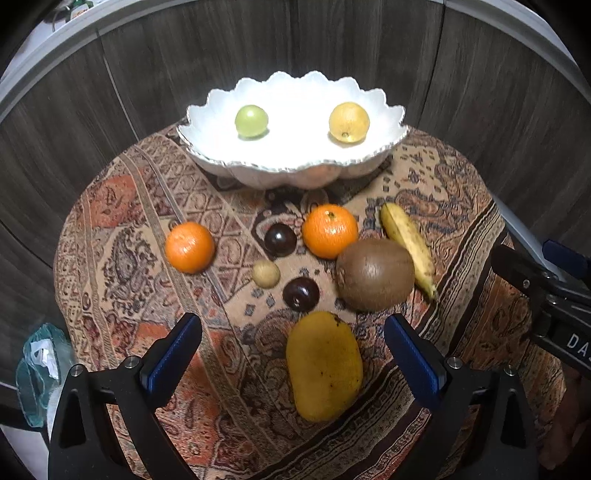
In this photo, of the spot at x=106, y=285 and the green fruit located at x=251, y=121, the more distant one is the green fruit located at x=251, y=121.
Between the white scalloped bowl located at x=207, y=122 and the kiwi located at x=375, y=274, the distance is 11.3 inches.
The distance separating the mango located at x=324, y=371 and the spot at x=325, y=299 is roughly 2.6 inches.
Looking at the white scalloped bowl located at x=207, y=122 and the spot at x=149, y=333, what sits nearer the lens is the spot at x=149, y=333.
Depth comparison of the kiwi located at x=375, y=274 and the spot at x=255, y=314: the farther is the spot at x=255, y=314.
The z-distance from the camera to the small tan fruit located at x=266, y=273 is 6.9 inches.
In this image, the depth of the mango located at x=324, y=371 is roughly 4.8 inches.
